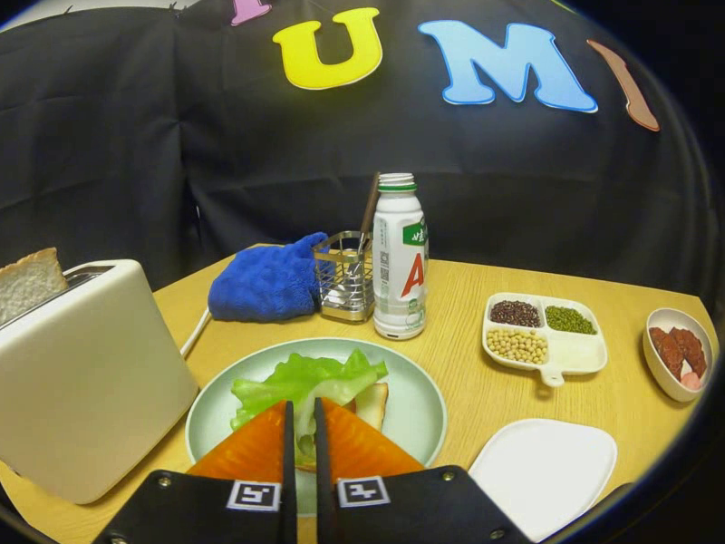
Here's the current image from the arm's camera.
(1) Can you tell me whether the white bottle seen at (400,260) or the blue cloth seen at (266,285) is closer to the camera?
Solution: the white bottle
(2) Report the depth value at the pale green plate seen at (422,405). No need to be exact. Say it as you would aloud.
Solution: twenty-two centimetres
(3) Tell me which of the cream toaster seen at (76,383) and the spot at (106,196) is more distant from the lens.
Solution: the spot at (106,196)
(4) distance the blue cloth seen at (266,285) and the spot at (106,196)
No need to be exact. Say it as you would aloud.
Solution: seventy-three centimetres
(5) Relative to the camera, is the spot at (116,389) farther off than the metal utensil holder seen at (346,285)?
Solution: no
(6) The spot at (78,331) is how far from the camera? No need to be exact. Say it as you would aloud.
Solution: twelve centimetres
